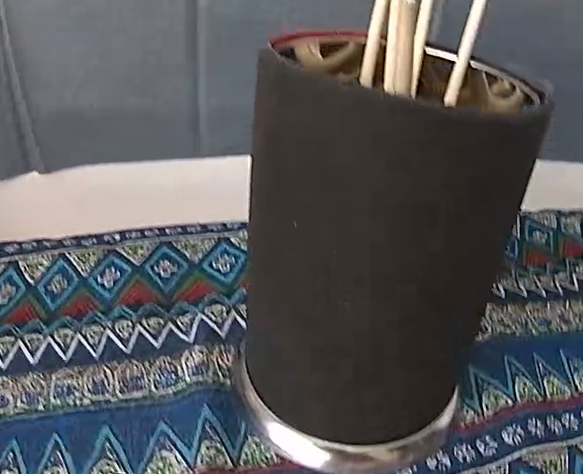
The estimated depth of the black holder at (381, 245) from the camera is 170 millimeters.
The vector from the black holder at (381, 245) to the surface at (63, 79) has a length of 344 millimeters.
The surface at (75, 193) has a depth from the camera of 455 millimeters.
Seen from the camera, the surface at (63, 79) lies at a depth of 404 millimeters.
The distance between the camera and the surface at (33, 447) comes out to 223 millimeters.
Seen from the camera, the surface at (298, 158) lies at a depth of 170 millimeters.
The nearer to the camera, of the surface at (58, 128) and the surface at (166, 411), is the surface at (166, 411).
